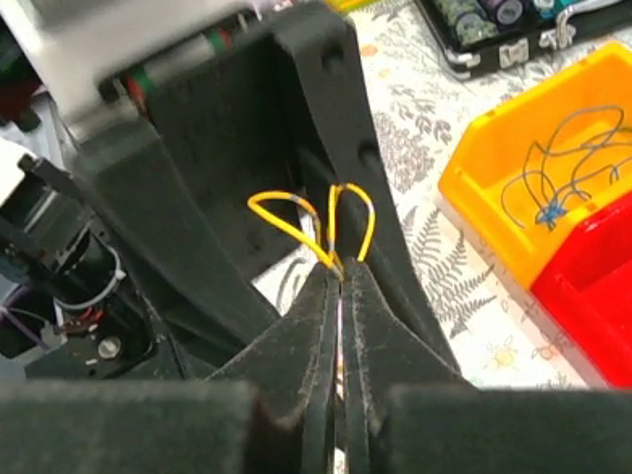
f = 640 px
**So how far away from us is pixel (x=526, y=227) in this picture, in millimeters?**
~509 millimeters.

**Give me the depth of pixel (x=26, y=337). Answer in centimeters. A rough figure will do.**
~59 centimeters.

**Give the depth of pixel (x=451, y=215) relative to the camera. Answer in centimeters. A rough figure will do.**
~54 centimeters.

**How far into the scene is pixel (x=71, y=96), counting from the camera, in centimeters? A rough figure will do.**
~16 centimeters.

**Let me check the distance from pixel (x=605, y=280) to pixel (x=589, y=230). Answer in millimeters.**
~76 millimeters.

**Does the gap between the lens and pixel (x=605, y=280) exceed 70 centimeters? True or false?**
False.

